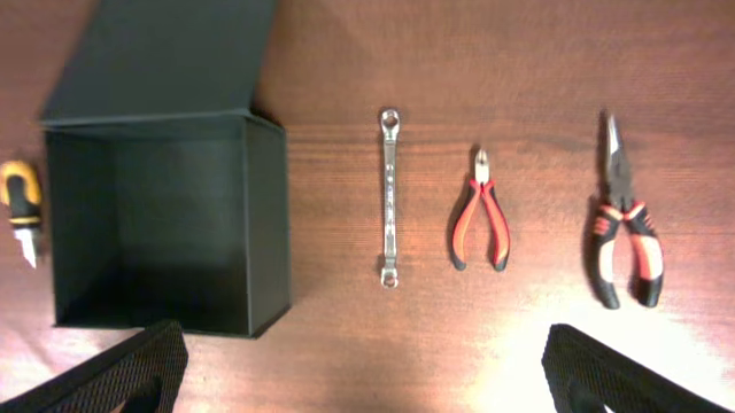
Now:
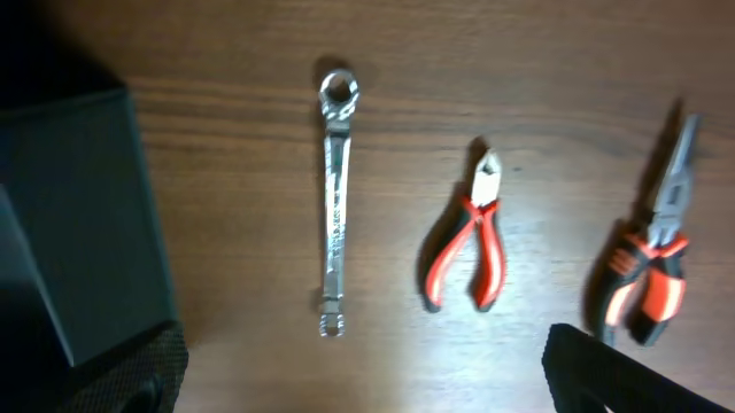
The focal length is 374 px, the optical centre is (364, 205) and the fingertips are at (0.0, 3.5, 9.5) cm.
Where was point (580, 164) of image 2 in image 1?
[548, 157]
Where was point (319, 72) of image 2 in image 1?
[380, 113]
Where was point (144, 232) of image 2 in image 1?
[281, 207]
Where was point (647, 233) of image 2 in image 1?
[610, 200]
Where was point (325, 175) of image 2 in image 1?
[384, 171]
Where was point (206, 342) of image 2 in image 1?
[306, 295]
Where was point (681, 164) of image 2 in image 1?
[615, 147]
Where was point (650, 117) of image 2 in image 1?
[586, 123]
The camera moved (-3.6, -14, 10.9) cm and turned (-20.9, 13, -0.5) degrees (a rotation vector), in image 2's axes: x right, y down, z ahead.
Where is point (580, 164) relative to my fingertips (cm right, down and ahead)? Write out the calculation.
Match in image 1: (548, 157)
Lens distortion: small
Corrected for the turn = (548, 157) rotated by (20.9, -13, 0.5) degrees = (467, 16)
Parallax in y = 16 - 164 = -148 px
Pixels from centre = 16 - 205 = -189 px
Depth = (focal length × move down - pixels from centre × move ahead) / parallax = (374 × (-14) - (-189) × 10.9) / (-148) = (-5236 - (-2060.1)) / (-148) = -3175.9 / (-148) = 21.5 cm
Right of the camera ≈ 12.6 cm
Down from the camera ≈ -2.4 cm
Offset = (right, down, depth) - fingertips = (12.6, -2.4, 21.5) - (0.0, 3.5, 9.5) = (12.6, -5.9, 12.0) cm
Between the fingers? no
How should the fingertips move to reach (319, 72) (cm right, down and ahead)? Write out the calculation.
Match in image 1: (380, 113)
Lens distortion: small
Corrected for the turn = (380, 113) rotated by (20.9, -13, 0.5) degrees = (290, -58)
Parallax in y = -58 - 72 = -130 px
Pixels from centre = -58 - 205 = -263 px
Depth = (focal length × move down - pixels from centre × move ahead) / parallax = (374 × (-14) - (-263) × 10.9) / (-130) = (-5236 - (-2866.7)) / (-130) = -2369.3 / (-130) = 18.2 cm
Right of the camera = (x - centre x) × depth / focal length = (319 - 364) × 18.2 / 374 = -2.2 cm
Down from the camera = (y - centre y) × depth / focal length = (72 - 205) × 18.2 / 374 = -6.5 cm
Offset = (right, down, depth) - fingertips = (-2.2, -6.5, 18.2) - (0.0, 3.5, 9.5) = (-2.2, -10.0, 8.7) cm
Between the fingers? no
